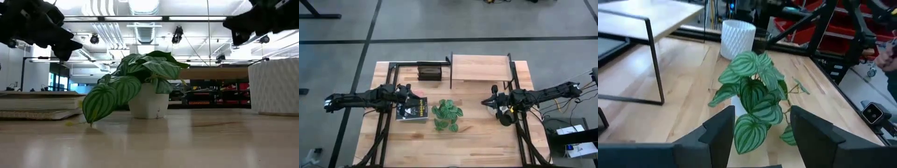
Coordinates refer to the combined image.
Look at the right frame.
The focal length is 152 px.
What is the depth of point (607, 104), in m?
0.307
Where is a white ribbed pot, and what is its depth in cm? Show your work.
Pixel: (738, 38)
Edges: (721, 38), (753, 42)
Span in pixels = sqrt((753 - 721)^2 + (42 - 38)^2) = 32 px
Physical span: about 12.7 cm
Distance from the camera = focal length * physical span / span in pixels = 152 * 12.7 / 32 = 60.3 cm
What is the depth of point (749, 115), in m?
0.241
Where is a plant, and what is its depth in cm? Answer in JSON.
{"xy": [756, 93], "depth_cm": 27.4}
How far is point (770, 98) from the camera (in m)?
0.264
